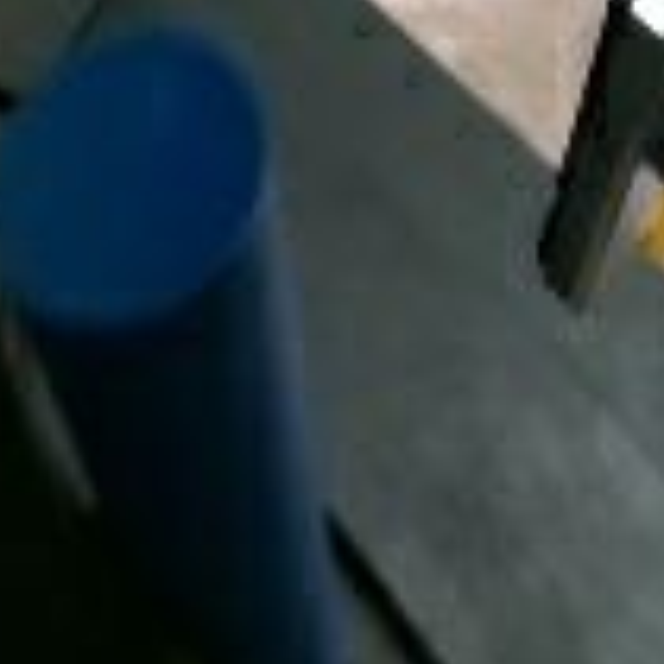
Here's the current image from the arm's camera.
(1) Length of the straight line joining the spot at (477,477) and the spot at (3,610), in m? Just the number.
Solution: 0.266
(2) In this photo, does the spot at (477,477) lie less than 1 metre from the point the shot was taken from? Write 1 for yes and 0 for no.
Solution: 1
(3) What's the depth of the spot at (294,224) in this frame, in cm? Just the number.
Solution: 48.4
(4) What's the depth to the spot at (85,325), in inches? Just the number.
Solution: 4.9
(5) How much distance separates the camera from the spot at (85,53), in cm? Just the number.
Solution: 14.3
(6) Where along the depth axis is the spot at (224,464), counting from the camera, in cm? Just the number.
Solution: 14.9
